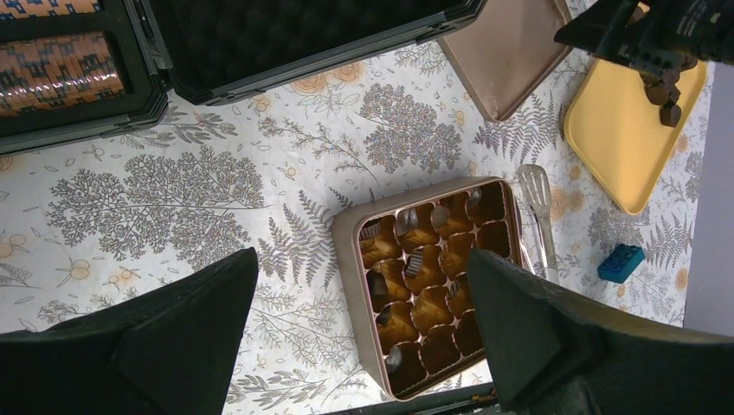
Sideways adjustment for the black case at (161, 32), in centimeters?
Estimate: 13.6 cm left.
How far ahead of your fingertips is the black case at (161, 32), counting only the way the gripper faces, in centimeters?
Around 16.6 cm forward.
